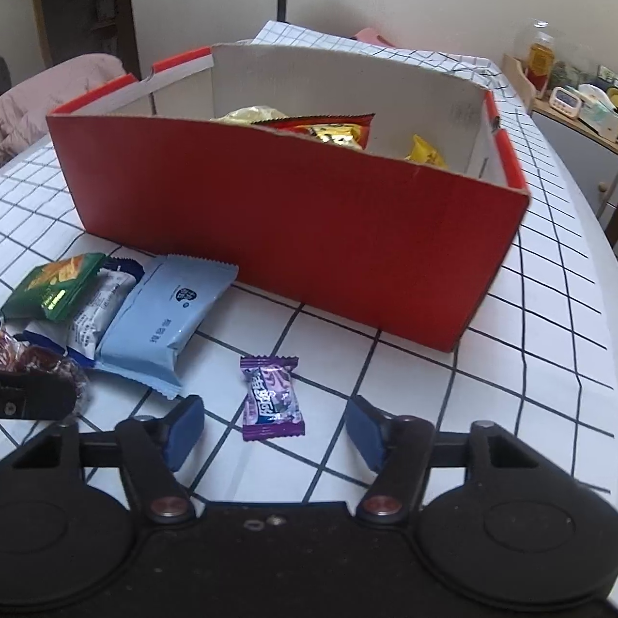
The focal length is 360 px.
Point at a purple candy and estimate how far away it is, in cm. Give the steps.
Position in the image: (273, 398)
Opposite edges: (272, 356), (273, 438)
Apparent size = √((273 − 272)² + (438 − 356)²) = 82 px
Physical size ≈ 4.0 cm
Distance = focal length × physical size ÷ apparent size = 360 × 4.0 ÷ 82 = 17.6 cm
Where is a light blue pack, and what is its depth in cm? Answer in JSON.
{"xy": [166, 323], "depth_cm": 17.7}
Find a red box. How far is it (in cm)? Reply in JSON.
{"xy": [285, 231], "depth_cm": 17.1}
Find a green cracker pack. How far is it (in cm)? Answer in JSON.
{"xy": [53, 286], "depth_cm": 17.8}
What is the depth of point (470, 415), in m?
0.167
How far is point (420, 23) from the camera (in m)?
0.717
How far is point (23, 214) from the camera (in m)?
0.288
